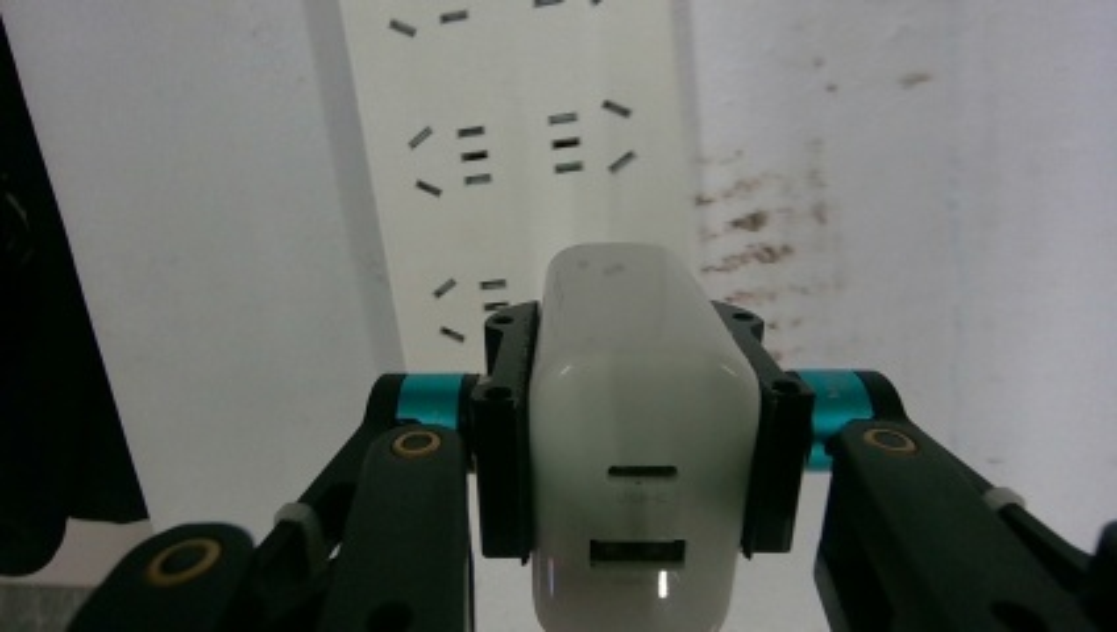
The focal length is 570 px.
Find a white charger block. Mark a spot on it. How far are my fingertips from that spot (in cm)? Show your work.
Where the fingertips would meet: pixel (603, 348), depth ≈ 11.2 cm
White charger block: pixel (641, 435), depth ≈ 7.2 cm
Forward = object depth - fingertip depth = 7.2 - 11.2 = -4.0 cm
Right of the fingertips ≈ 0.2 cm
Down from the fingertips ≈ 0.9 cm
Distance = √(forward² + right² + down²) = √((-4.0)² + 0.2² + 0.9²) = 4.1 cm
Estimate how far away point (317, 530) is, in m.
0.067
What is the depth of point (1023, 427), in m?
0.181
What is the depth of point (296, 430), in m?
0.213
